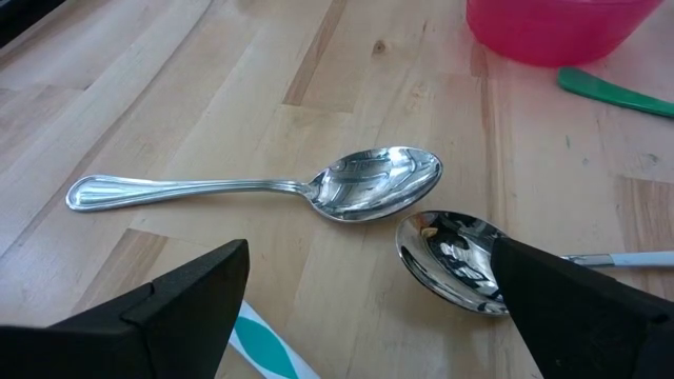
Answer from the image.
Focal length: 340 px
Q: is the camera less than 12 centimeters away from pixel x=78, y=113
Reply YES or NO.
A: NO
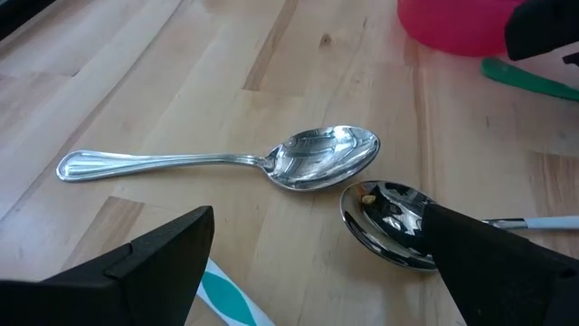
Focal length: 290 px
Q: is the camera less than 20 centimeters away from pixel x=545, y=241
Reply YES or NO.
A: YES
